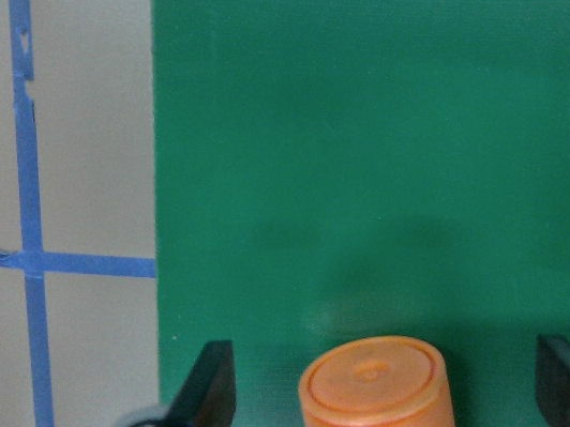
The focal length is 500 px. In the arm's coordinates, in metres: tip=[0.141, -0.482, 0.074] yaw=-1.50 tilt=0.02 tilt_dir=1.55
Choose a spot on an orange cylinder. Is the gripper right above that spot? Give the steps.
Orange cylinder: at (387, 381)
Where the gripper would land: (379, 332)
Offset right in the picture ≈ 0.001 m
Offset up in the picture ≈ -0.007 m
Picture right, in the arm's axes = (cos(yaw), sin(yaw)) = (cos(-1.50), sin(-1.50)) = (0.071, -0.997)
Picture up, in the arm's axes = (-sin(yaw), cos(yaw)) = (0.997, 0.071)
Move = offset right × picture right + offset up × picture up = 0.001 × (0.071, -0.997) + (-0.007) × (0.997, 0.071) = (-0.007, -0.001) m
New position = tip + move = (0.141, -0.482) + (-0.007, -0.001) = (0.134, -0.483) m
Length of the move = √((-0.007)² + (-0.001)²) = 0.007 m
Lined up (within 0.02 m)? 0.007 < 0.02, so yes
